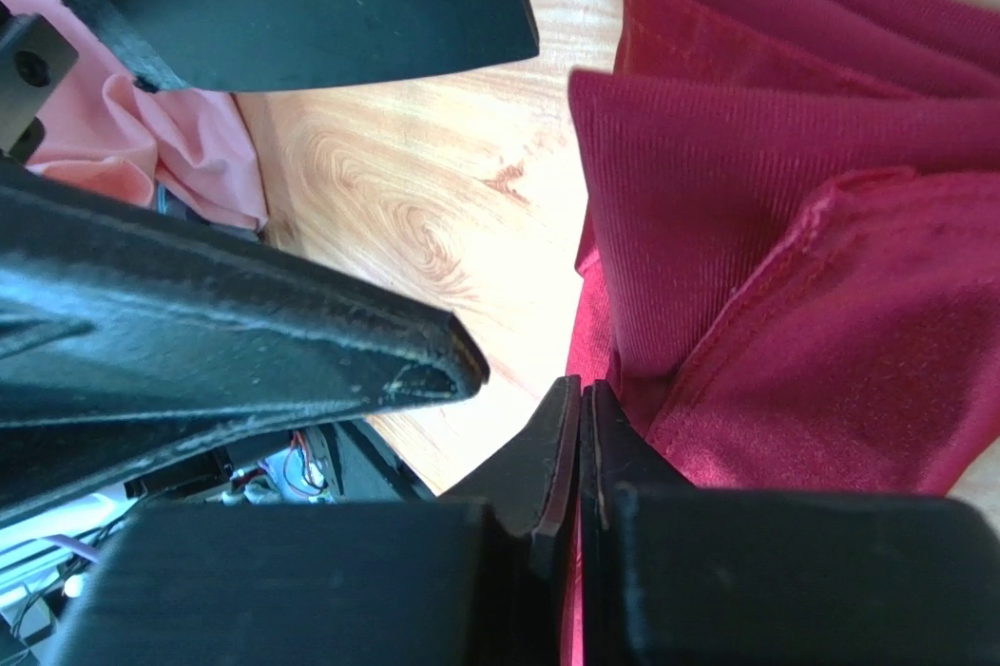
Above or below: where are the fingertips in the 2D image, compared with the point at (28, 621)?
The fingertips appear above the point at (28, 621) in the 2D image.

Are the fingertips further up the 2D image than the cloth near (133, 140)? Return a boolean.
False.

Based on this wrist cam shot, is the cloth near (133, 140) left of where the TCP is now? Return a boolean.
True

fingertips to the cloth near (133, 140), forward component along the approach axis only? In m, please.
0.234 metres along the approach axis.

